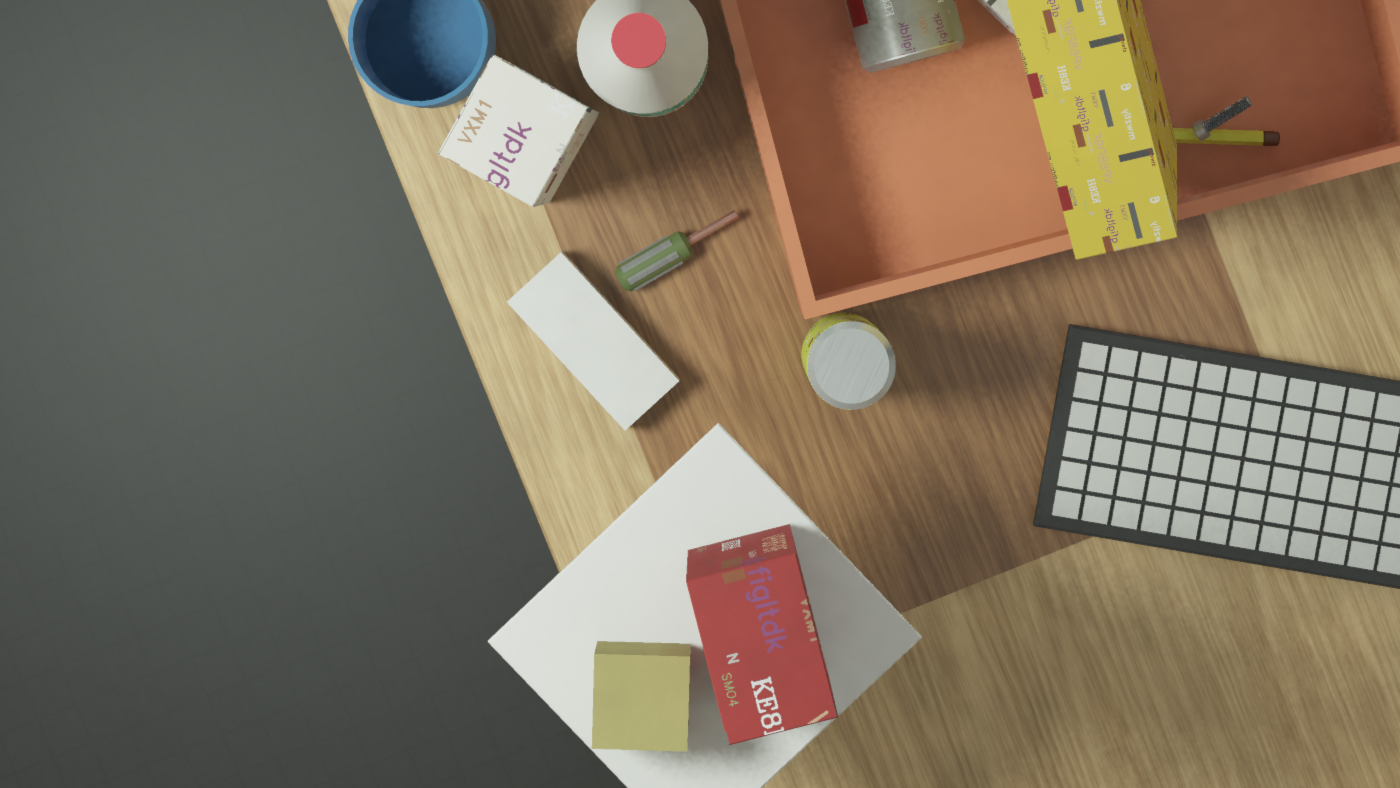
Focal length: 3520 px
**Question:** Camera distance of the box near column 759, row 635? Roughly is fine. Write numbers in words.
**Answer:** One hundred ninety-one centimetres

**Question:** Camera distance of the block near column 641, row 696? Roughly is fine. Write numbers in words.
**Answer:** Two hundred two centimetres

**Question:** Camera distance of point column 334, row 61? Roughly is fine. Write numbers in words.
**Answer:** Three hundred seventeen centimetres

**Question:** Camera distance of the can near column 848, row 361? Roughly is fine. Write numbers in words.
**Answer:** Two hundred ten centimetres

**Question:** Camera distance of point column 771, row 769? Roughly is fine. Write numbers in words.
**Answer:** Two hundred seven centimetres

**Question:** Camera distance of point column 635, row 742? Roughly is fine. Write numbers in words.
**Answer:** Two hundred two centimetres

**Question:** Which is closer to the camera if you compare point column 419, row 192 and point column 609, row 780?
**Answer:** Point column 419, row 192

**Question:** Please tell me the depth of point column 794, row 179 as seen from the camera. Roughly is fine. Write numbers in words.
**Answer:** Two hundred twenty-three centimetres

